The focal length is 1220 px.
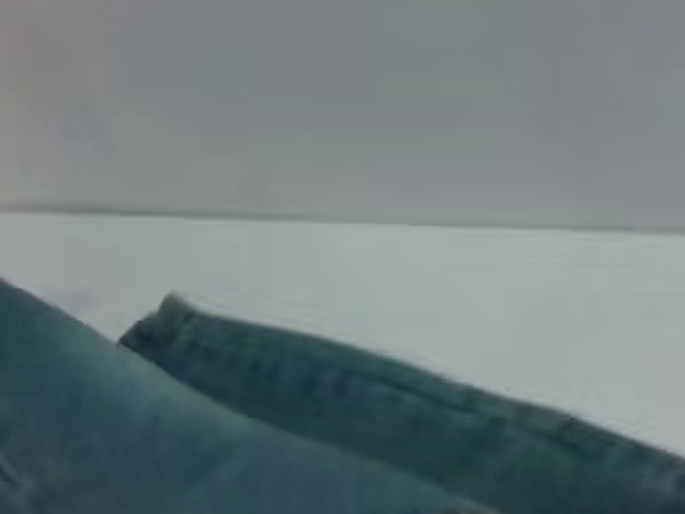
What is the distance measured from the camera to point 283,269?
619 millimetres

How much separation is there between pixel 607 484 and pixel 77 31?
378 mm

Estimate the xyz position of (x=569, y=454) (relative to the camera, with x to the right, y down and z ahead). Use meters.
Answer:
(0.075, 0.065, 0.403)

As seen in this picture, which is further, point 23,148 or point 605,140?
point 23,148

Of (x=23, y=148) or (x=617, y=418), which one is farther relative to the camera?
(x=23, y=148)

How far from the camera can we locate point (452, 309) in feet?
1.71

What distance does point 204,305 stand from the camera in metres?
0.63

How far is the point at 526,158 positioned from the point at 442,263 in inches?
2.81

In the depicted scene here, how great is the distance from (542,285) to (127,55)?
0.827 feet

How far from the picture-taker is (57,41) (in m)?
0.65

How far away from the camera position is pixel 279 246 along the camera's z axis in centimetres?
64.1

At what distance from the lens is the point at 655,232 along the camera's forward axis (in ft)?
1.63

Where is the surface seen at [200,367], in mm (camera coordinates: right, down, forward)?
(-64, 50, 555)

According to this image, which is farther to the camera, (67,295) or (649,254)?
(67,295)

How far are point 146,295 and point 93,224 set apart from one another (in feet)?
0.42

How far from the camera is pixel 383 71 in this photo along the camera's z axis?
20.45 inches

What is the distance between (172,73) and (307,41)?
10.3 centimetres

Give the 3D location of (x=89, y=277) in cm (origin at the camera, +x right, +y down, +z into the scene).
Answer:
(-14.7, 1.1, 71.9)

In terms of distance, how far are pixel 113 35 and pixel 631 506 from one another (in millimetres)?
366

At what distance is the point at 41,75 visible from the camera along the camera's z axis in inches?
26.74

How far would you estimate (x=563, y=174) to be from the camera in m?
0.50
